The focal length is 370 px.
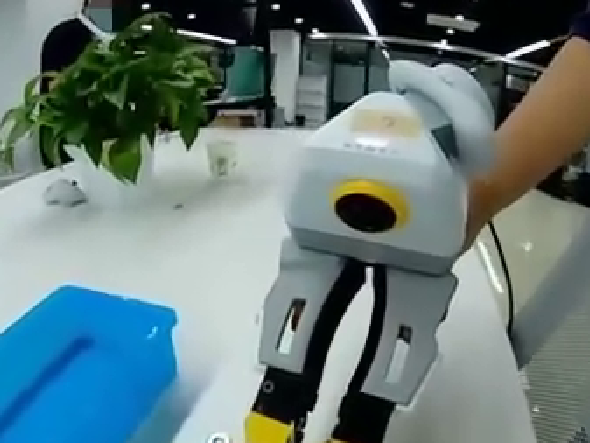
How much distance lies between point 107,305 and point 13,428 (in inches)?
4.91

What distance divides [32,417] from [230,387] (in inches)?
6.04

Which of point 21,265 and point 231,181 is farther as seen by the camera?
point 231,181

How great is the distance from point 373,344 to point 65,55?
1.549 meters

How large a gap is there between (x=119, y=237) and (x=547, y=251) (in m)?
3.043

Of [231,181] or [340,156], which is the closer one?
[340,156]

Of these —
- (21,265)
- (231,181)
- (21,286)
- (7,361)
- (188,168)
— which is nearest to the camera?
(7,361)

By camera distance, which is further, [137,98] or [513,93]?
[513,93]

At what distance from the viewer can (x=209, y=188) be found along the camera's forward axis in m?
0.728

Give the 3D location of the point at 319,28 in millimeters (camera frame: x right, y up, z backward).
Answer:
(406, 3170, -5442)

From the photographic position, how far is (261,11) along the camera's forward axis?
1.832 metres

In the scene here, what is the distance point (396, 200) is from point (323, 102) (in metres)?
6.057

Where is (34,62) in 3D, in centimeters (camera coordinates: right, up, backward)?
(-223.3, 152.3, -243.3)

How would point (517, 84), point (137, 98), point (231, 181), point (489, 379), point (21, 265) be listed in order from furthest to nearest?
point (517, 84) > point (231, 181) > point (137, 98) > point (21, 265) > point (489, 379)

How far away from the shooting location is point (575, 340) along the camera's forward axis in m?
0.235

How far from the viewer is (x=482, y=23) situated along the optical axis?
14.849ft

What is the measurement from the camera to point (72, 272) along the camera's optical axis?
394 mm

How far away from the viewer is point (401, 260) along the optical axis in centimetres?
15.4

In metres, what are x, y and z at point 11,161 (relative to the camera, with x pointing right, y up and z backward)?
(-0.459, 0.120, -0.471)

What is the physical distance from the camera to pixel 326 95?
5.797 m

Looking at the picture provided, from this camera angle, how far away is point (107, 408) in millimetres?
166

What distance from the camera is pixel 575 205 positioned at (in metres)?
3.990

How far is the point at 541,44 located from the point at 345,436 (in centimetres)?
639.3
